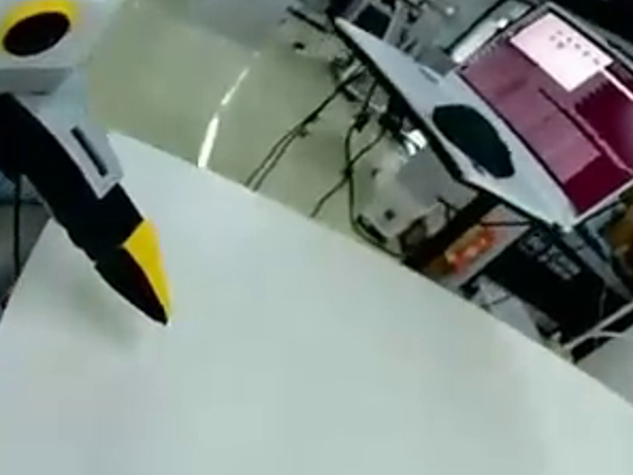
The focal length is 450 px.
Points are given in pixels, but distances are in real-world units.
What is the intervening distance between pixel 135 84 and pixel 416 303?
2.288 meters

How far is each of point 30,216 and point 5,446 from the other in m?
0.530

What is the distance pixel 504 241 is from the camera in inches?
78.99

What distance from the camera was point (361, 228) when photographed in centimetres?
225.4

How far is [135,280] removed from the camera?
20.4cm

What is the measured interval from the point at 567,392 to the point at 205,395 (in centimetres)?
50.5

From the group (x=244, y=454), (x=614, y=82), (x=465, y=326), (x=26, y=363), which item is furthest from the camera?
(x=614, y=82)

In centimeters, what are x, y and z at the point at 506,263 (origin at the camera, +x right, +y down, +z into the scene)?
(93.0, 9.6, 210.2)

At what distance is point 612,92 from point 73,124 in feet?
2.061

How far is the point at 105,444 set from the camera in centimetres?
16.8

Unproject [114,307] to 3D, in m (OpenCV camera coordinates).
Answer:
(-0.108, 0.032, 0.222)

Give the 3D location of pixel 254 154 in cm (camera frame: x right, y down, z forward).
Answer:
(-32.2, -44.4, 233.5)

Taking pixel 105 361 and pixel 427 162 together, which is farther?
pixel 427 162

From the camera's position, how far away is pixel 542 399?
0.444 m

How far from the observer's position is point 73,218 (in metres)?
0.186

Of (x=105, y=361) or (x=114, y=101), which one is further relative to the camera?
(x=114, y=101)

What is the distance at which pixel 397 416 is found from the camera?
287 millimetres

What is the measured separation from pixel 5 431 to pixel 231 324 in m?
0.145

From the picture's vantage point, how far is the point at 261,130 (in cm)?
256.5

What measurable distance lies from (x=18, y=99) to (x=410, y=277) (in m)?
0.375

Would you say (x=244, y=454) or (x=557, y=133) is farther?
(x=557, y=133)

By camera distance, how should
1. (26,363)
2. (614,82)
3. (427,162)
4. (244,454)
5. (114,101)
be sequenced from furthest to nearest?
1. (427,162)
2. (114,101)
3. (614,82)
4. (244,454)
5. (26,363)

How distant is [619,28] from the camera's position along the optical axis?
365.9 cm
